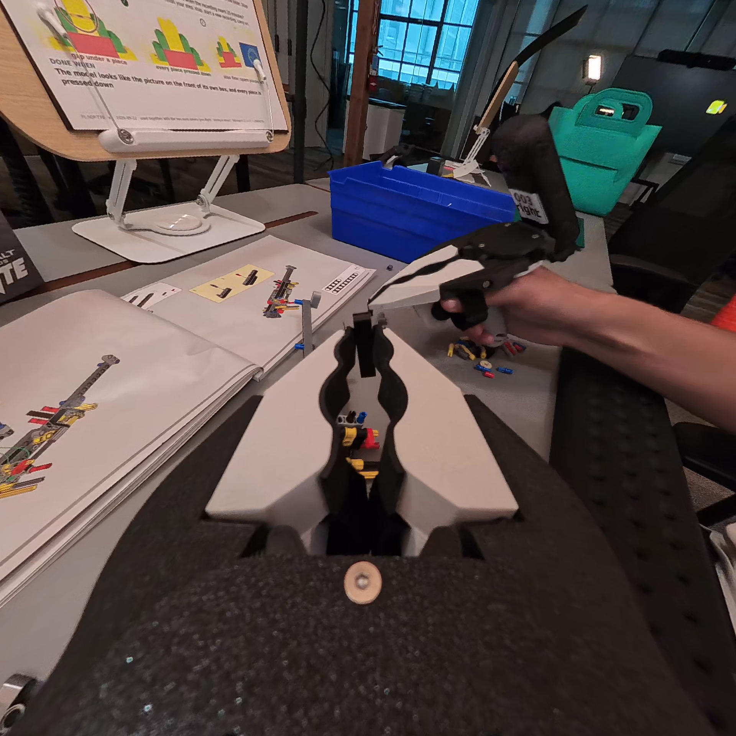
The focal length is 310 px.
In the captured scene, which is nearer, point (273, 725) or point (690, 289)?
point (273, 725)

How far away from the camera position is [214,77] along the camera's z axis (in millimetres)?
375

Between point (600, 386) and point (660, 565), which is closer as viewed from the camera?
point (660, 565)

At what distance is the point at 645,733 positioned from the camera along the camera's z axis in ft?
0.120

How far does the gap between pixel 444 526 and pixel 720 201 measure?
4.543 ft

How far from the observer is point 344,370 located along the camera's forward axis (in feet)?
0.370

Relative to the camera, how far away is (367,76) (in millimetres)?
3574

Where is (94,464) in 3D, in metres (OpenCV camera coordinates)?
(-0.171, 0.060, 0.193)

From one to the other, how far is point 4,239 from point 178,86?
0.779 feet

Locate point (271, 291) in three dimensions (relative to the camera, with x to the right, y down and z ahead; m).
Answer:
(-0.119, -0.094, 0.381)

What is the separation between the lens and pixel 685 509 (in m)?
0.220

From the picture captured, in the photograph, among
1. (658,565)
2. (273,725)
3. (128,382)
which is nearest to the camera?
(273,725)

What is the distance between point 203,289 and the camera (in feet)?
1.176

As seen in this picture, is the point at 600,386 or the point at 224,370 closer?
the point at 224,370

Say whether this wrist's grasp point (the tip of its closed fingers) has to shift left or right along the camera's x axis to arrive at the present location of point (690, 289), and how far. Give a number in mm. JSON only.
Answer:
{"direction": "right", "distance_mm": 863}

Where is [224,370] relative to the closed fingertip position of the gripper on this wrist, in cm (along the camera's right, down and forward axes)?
(-12.1, 1.6, 10.7)

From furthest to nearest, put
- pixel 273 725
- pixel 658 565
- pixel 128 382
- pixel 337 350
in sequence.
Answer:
pixel 128 382 > pixel 658 565 > pixel 337 350 > pixel 273 725

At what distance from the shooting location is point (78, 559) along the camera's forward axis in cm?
16.3

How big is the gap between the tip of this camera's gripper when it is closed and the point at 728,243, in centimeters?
119.8

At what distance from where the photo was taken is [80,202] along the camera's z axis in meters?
1.533

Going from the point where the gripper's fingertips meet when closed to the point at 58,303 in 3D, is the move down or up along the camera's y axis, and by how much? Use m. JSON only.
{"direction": "up", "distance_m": 0.044}

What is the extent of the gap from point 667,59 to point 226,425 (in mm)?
7182

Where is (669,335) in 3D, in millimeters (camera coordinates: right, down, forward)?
(268, -29, 275)

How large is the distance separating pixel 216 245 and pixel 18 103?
214 millimetres

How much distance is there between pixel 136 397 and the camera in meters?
0.232

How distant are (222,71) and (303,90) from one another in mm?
382

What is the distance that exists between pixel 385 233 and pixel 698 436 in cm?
47.3
